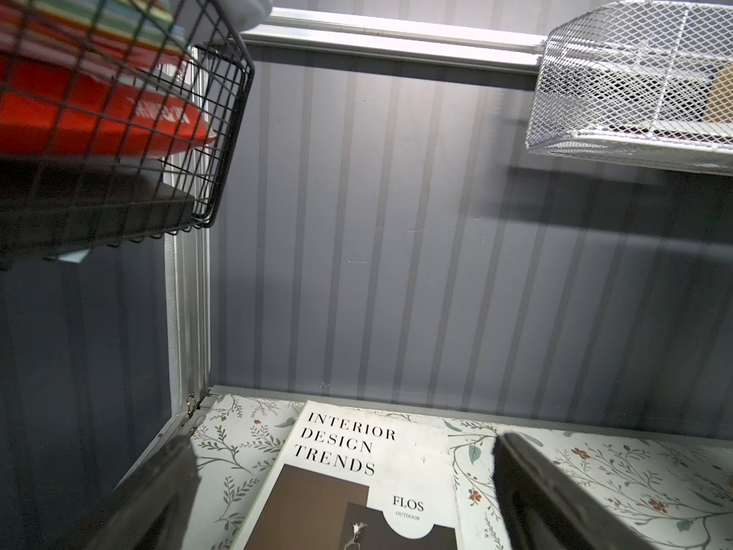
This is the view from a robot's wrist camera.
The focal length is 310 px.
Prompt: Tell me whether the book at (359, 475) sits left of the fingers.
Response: No

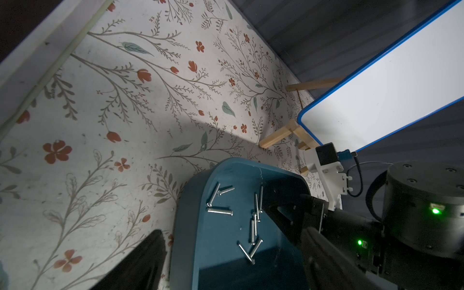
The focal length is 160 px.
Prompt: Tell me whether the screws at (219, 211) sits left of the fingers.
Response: Yes

